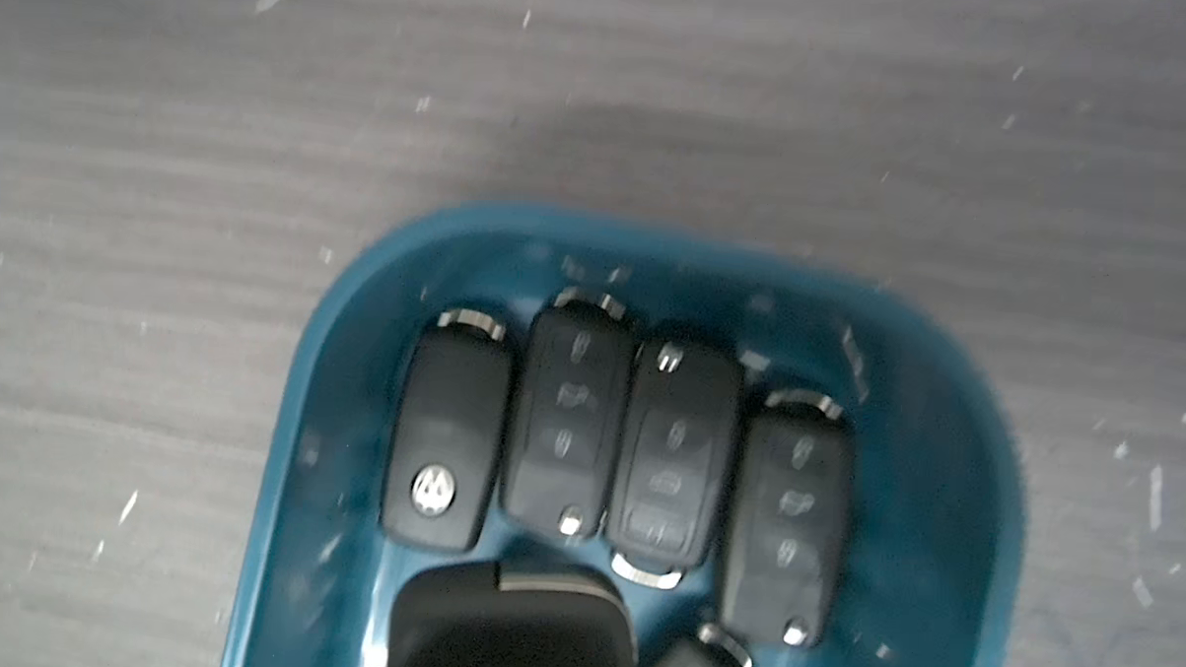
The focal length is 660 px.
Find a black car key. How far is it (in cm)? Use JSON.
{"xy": [440, 476], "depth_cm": 18.8}
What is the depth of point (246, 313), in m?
0.22
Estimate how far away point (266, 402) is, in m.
0.22
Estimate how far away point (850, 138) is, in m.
0.20
